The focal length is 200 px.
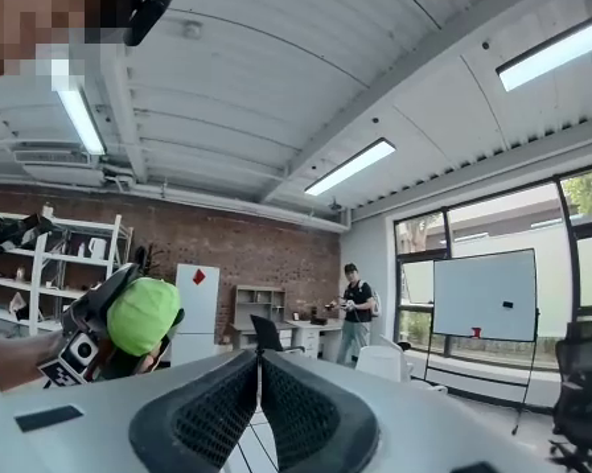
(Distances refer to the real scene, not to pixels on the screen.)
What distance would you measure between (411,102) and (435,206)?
192.5 centimetres

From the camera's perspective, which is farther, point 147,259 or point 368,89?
point 147,259

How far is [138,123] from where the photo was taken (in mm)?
1586

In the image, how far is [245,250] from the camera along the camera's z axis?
10.661ft

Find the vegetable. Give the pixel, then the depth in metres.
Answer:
(144,315), 0.162 metres

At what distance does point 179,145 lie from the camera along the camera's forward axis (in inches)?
81.21

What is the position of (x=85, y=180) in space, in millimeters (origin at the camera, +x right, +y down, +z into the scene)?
(-2902, -897, 1854)

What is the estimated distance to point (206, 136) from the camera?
1.984m

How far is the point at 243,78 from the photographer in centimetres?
136.9

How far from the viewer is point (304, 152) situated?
7.408 feet

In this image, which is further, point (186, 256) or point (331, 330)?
point (331, 330)

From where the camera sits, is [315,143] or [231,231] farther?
[231,231]

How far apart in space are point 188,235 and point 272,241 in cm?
146.0

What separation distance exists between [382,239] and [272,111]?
2.773m

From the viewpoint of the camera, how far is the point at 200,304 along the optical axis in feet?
7.053

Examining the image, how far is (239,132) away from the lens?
198.5 centimetres

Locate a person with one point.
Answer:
[352,307]

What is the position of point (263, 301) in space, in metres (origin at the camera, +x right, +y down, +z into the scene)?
(-0.517, 1.084, 3.166)

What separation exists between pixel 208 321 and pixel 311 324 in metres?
1.771
